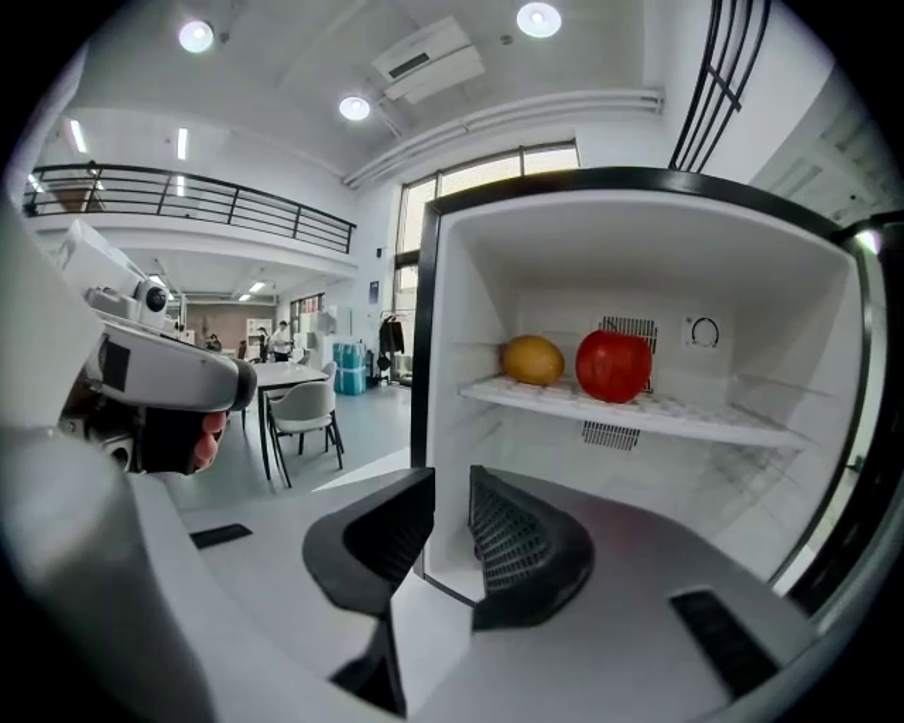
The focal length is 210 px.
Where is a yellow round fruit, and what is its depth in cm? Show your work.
Pixel: (531, 360)
Opposite edges: (503, 355), (564, 365)
Apparent span = √((564 - 503)² + (365 - 355)²) = 62 px
Actual span ≈ 7.4 cm
Distance = focal length × actual span / apparent span = 210 × 7.4 / 62 = 25.1 cm
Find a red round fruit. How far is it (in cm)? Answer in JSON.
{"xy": [613, 365], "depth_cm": 16.7}
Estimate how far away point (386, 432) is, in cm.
218.8
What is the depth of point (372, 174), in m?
3.43
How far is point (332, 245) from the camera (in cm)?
381.7
